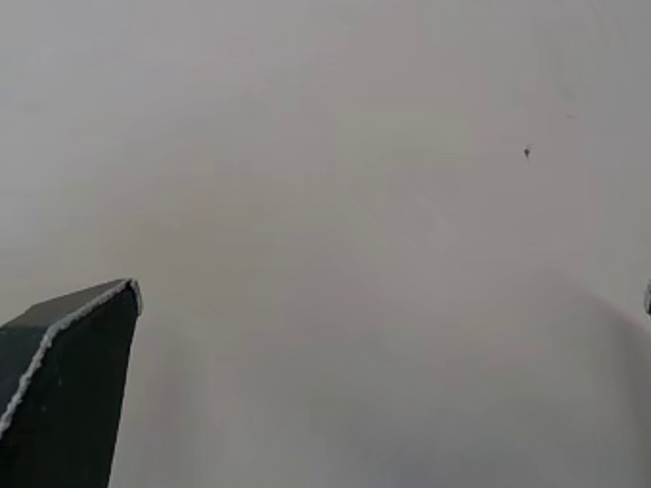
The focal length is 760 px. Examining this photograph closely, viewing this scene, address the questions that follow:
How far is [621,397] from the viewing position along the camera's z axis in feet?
0.37

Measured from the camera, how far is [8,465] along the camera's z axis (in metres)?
0.06

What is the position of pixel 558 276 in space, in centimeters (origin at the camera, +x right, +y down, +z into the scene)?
(4.0, 0.6, 12.9)

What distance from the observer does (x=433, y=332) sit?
0.423 feet

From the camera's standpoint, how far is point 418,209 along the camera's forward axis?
5.70 inches

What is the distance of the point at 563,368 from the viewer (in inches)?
4.69

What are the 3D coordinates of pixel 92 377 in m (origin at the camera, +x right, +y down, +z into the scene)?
(-0.026, 0.015, 0.084)

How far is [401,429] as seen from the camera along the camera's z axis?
4.74 inches

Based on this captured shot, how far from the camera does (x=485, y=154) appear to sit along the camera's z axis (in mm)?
149

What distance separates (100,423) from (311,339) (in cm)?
5.3

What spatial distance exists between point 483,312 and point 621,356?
0.92 inches

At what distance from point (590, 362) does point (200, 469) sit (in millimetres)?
65

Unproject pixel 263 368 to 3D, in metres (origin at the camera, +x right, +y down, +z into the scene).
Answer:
(-0.011, 0.022, 0.131)

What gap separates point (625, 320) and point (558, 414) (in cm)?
2.0

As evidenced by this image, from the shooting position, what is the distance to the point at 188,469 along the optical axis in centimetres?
12.2

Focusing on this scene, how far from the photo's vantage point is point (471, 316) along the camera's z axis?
129 mm
